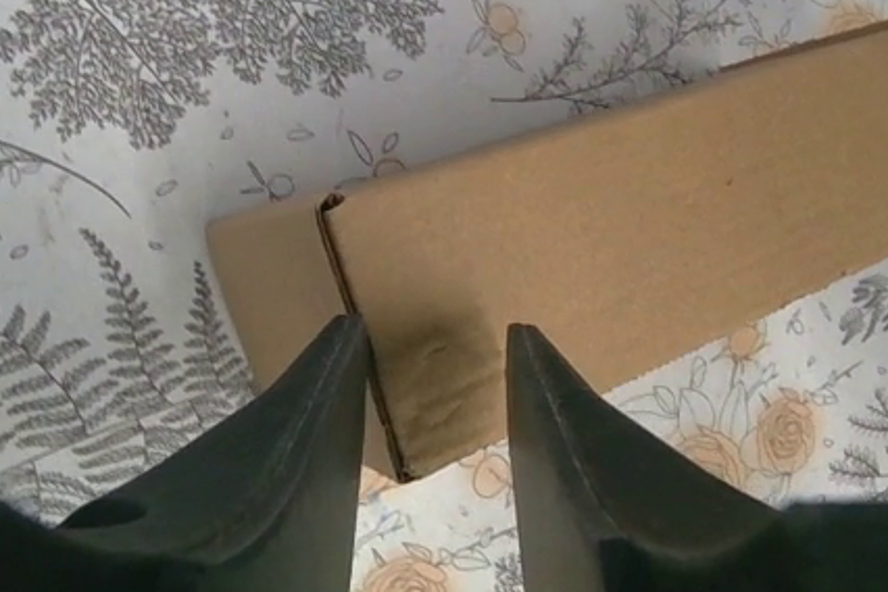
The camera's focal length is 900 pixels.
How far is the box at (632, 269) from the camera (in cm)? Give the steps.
Physical size ≈ 5.0 cm
Opposite edges: (587, 118), (661, 363)
Size in the image = √((661 - 587)² + (363 - 118)²) = 256 px
Depth = focal length · physical size / size in the image = 900 · 5.0 / 256 = 17.6 cm
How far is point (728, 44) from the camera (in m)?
0.310
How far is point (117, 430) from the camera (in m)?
0.218
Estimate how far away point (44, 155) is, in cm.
21.5
